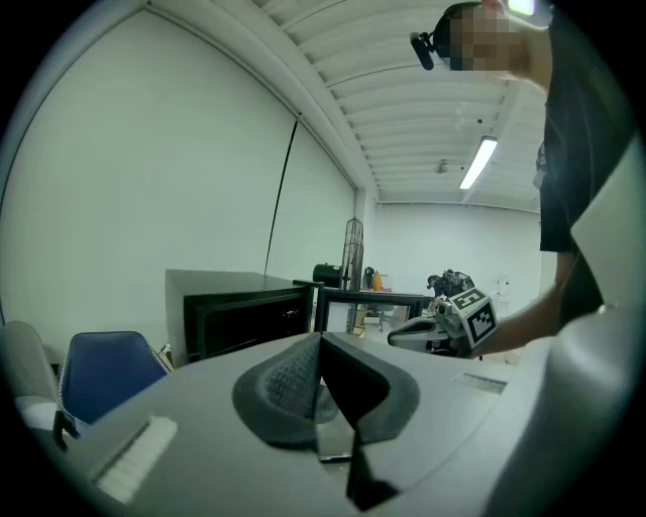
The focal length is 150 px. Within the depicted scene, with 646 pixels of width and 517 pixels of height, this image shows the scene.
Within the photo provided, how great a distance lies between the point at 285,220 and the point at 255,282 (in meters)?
0.974

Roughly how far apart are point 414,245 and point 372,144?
225.3cm

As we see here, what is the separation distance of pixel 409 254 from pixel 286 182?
9.800ft

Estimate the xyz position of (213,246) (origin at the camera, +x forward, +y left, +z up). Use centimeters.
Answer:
(78.5, 64.6, 6.7)

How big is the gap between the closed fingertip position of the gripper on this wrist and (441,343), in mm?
222

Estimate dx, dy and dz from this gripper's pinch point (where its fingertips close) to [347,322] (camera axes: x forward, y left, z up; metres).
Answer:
(0.365, -0.073, -0.159)

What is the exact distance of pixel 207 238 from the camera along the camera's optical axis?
747mm

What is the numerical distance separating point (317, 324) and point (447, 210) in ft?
12.862

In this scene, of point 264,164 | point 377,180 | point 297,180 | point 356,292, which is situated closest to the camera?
point 356,292

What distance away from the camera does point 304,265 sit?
1600 mm

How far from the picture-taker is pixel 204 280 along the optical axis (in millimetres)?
320

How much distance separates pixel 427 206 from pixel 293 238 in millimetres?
3299

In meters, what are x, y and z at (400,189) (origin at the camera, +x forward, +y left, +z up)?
(3.081, -1.753, 1.570)

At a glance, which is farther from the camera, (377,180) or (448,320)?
(377,180)

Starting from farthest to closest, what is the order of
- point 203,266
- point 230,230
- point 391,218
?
point 391,218 > point 230,230 > point 203,266

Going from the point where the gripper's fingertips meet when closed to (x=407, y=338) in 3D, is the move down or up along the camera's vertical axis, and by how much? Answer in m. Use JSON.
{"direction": "down", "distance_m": 0.082}

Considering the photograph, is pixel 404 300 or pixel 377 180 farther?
pixel 377 180

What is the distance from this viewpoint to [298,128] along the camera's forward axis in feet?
4.121

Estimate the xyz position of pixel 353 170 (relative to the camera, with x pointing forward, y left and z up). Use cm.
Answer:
(219.8, -48.6, 140.0)

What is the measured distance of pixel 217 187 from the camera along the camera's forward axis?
75.2 cm

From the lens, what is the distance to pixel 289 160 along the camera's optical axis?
1231mm

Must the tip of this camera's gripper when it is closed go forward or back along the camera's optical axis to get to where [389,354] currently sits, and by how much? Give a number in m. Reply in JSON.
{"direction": "back", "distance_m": 0.039}

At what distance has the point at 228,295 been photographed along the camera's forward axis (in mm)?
249

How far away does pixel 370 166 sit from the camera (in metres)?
2.455

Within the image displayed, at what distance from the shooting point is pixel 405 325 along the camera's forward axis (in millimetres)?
258

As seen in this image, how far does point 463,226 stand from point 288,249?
3724mm

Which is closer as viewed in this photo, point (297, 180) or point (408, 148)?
point (297, 180)
